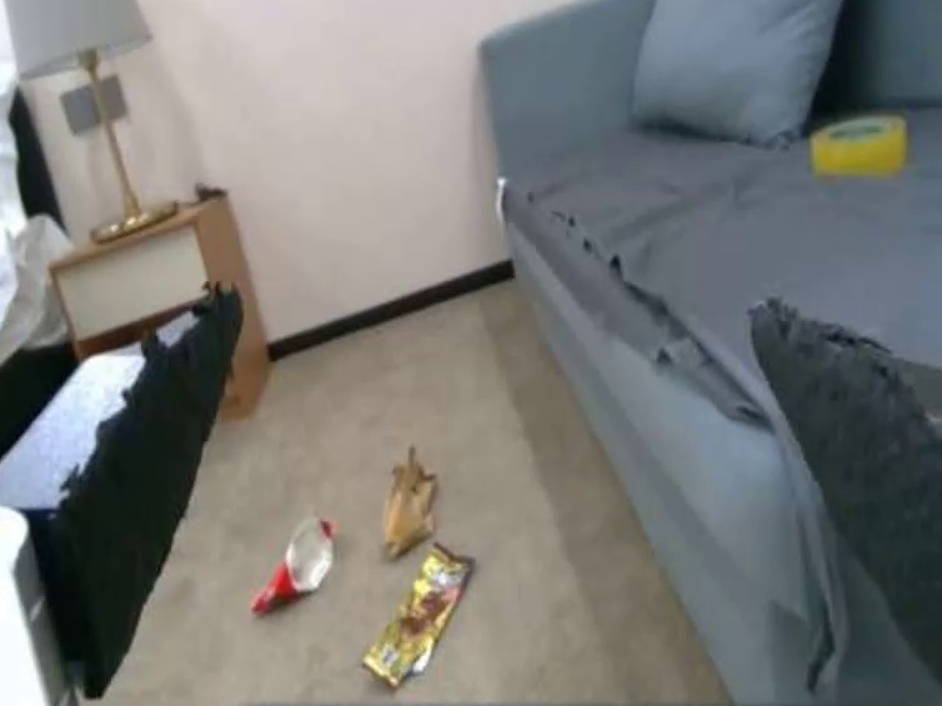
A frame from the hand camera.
Q: Please work out how wide the gold wrapper is. I need it in m. Format: JSON
A: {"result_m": 0.070}
